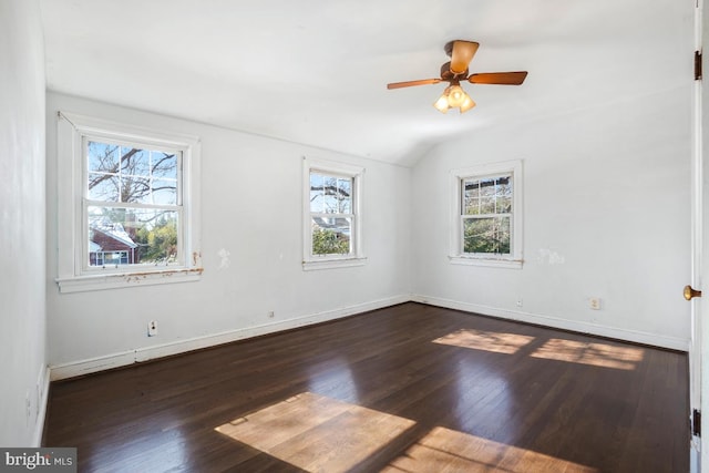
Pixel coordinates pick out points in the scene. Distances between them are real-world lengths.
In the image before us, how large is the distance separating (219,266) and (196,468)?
7.48 feet

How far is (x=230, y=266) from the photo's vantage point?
12.8 feet

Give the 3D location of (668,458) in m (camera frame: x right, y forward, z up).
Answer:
(1.74, 1.92, -1.22)

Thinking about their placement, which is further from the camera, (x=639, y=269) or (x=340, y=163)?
(x=340, y=163)

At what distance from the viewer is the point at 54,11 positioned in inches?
84.7

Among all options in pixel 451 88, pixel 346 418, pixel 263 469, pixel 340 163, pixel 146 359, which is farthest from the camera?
pixel 340 163

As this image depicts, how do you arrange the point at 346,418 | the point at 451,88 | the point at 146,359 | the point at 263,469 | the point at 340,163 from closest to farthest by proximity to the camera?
the point at 263,469, the point at 346,418, the point at 451,88, the point at 146,359, the point at 340,163

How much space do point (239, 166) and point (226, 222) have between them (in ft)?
2.17

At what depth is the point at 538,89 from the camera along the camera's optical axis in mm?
3607

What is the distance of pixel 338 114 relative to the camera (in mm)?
4039

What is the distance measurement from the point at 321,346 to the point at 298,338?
15.4 inches

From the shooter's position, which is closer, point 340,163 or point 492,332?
point 492,332

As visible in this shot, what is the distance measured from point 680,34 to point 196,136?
170 inches

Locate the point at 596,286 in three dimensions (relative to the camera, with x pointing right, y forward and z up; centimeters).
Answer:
(286, 410, -59)

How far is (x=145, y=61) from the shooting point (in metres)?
2.71

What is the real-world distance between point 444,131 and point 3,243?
4.79m

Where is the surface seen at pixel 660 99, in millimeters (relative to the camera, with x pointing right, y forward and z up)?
(3243, 3672, 1455)

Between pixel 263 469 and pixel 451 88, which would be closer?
pixel 263 469

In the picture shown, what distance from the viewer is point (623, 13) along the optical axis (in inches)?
94.7

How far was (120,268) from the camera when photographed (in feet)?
10.7

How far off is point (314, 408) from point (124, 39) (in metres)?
2.93

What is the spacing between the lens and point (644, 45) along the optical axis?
111 inches

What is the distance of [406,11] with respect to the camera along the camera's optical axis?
232 centimetres
